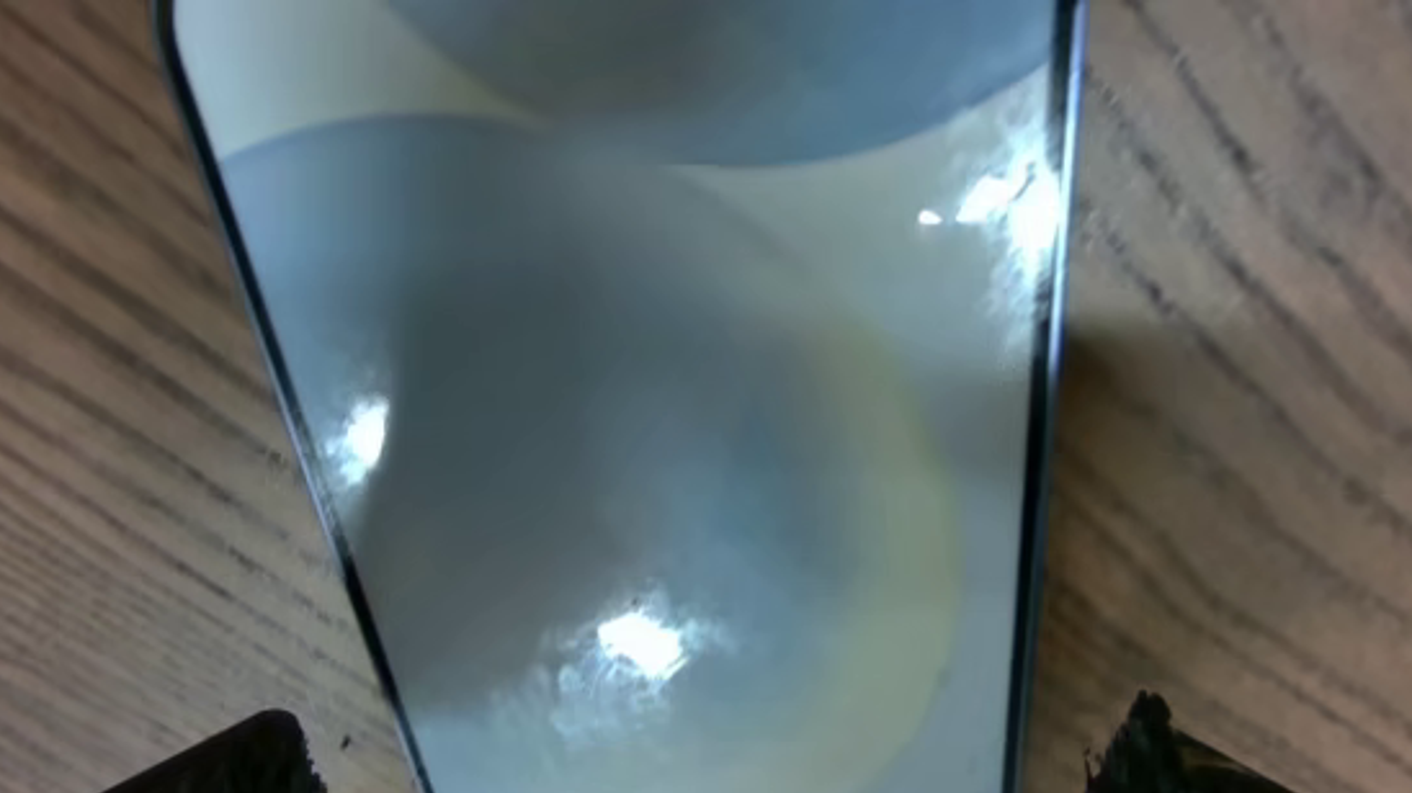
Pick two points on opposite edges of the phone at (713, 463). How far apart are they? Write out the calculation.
Actual size ~ 7.7 cm
Edges: (302, 463), (1044, 463)
Size in pixels = 1044 - 302 = 742 px
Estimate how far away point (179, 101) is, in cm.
7.6
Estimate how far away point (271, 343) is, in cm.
8.2
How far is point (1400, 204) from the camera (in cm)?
7.7
